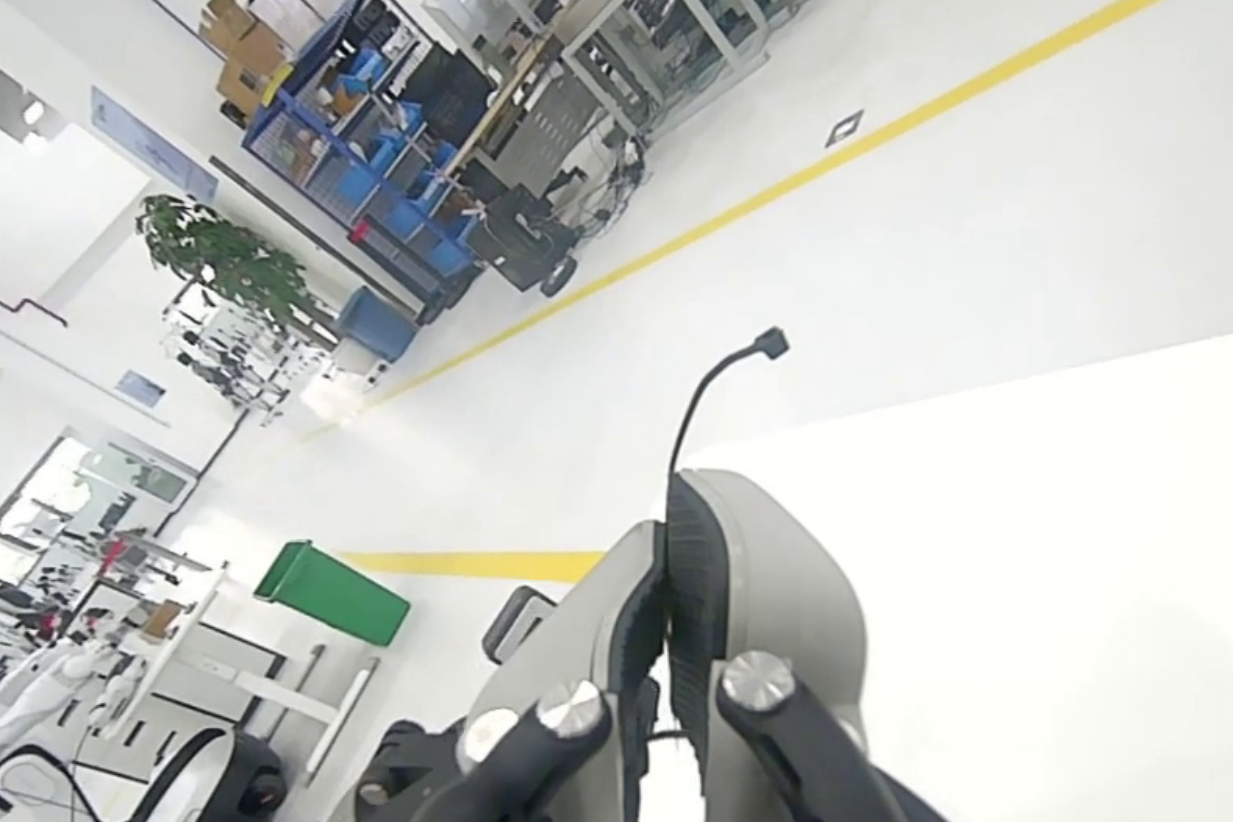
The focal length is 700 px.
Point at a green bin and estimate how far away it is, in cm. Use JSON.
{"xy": [307, 582], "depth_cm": 245.6}
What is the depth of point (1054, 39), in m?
1.77
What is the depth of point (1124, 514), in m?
0.33
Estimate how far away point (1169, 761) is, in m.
0.27
